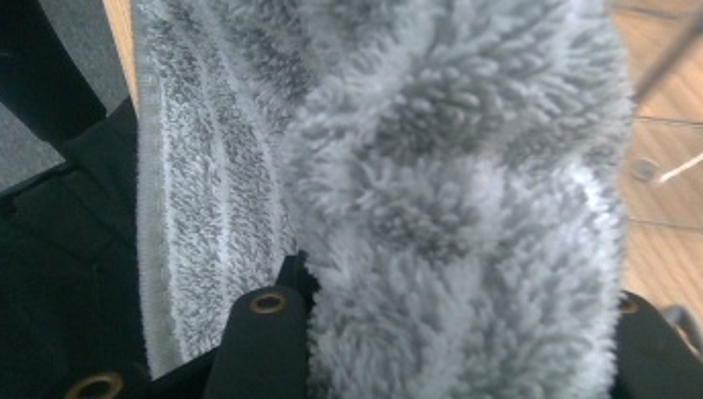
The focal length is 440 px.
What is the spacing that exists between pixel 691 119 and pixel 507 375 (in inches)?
6.91

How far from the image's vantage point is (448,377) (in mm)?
63

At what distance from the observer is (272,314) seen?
75 mm

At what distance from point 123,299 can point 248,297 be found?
0.692 ft

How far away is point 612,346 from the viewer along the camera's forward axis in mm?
62

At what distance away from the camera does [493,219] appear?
2.51 inches

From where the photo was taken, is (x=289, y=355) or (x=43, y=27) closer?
(x=289, y=355)

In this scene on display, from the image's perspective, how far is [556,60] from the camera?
0.203 feet

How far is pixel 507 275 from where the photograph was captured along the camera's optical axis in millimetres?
63

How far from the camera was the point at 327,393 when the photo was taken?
0.07m

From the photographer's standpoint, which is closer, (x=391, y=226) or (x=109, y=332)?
(x=391, y=226)

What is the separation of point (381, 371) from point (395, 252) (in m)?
0.02

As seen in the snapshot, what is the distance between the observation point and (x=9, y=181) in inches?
36.41

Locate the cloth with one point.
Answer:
(424,183)

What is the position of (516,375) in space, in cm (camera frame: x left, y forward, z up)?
(-2.3, 6.0, -2.4)

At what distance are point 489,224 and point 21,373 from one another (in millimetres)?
240

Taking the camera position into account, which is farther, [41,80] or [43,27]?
[41,80]

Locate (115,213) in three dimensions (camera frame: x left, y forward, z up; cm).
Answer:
(14.3, 27.6, -0.9)
